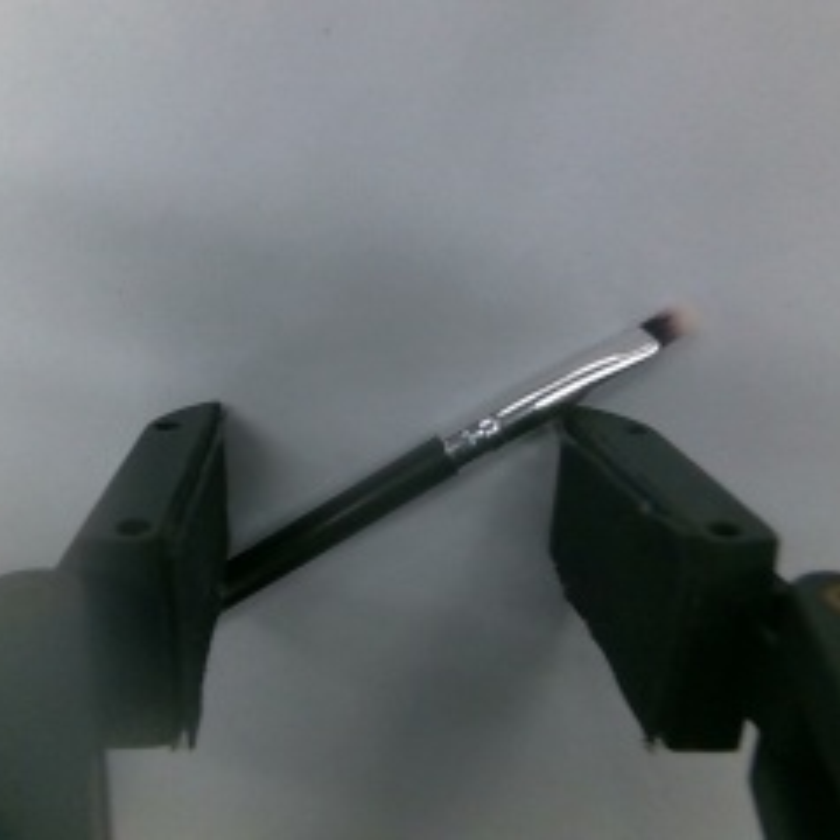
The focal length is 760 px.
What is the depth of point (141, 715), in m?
0.069
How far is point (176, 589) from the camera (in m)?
0.067
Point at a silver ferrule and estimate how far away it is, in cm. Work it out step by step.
Position in the image: (617, 355)
Opposite edges: (448, 456), (650, 337)
Size in the image = √((650 - 448)² + (456 - 337)²) = 234 px
True size ≈ 3.2 cm
Depth = focal length · true size / size in the image = 760 · 3.2 / 234 = 10.4 cm
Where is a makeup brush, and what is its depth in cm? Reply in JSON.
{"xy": [446, 453], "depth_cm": 10.6}
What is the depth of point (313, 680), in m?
0.113
